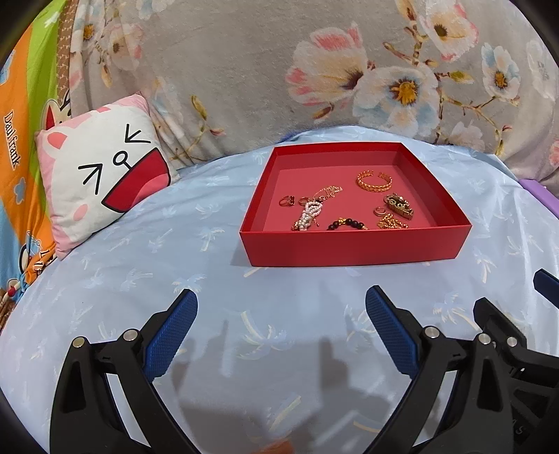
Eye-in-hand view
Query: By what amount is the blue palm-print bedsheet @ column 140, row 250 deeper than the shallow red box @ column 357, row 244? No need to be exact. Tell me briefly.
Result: Roughly 0.09 metres.
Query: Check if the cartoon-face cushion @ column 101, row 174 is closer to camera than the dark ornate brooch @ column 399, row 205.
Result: no
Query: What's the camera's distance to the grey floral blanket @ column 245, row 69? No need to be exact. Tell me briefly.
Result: Its depth is about 0.37 metres.
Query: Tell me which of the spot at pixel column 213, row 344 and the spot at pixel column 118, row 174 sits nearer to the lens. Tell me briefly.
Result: It looks like the spot at pixel column 213, row 344 is nearer.
